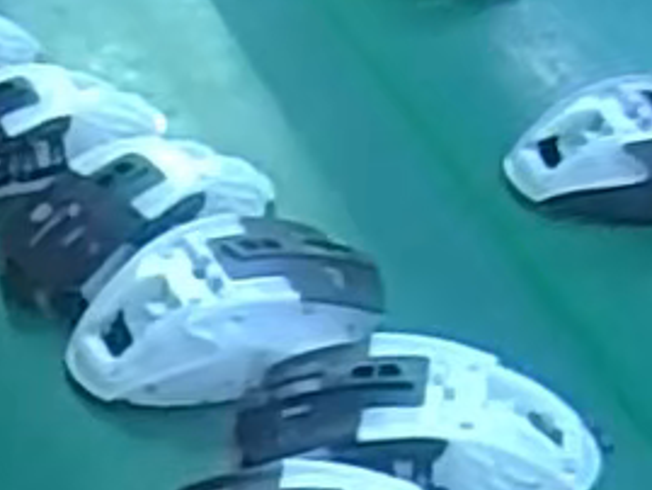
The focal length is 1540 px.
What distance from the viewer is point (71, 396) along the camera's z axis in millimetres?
538

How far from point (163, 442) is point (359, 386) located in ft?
0.244

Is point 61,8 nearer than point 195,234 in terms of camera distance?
No

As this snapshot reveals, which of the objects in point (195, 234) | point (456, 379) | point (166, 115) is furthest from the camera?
point (166, 115)

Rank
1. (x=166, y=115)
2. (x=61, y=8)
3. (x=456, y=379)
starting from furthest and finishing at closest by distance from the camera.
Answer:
(x=61, y=8)
(x=166, y=115)
(x=456, y=379)

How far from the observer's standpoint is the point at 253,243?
0.559 metres

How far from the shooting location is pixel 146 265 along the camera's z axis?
0.550 m

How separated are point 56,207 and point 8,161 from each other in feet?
0.176

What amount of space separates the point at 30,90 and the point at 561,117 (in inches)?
8.86

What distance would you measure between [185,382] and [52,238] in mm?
90

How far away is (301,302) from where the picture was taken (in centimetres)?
53.8

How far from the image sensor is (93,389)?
21.06 inches

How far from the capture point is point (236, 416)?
0.521 metres

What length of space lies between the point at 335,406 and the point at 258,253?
3.21 inches

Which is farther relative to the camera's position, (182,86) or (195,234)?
(182,86)

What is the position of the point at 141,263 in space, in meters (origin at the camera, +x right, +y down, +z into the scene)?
(-0.066, 0.006, 0.550)

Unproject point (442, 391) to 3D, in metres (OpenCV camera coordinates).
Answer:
(0.037, 0.047, 0.494)

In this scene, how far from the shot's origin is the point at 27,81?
25.53 inches

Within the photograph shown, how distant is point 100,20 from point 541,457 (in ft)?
1.222

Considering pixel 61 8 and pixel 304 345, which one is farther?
pixel 61 8

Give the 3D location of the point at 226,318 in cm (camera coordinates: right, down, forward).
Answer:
(-3.5, 2.6, 53.3)

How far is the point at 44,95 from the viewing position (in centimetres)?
64.2

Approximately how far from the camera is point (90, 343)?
54.3 centimetres
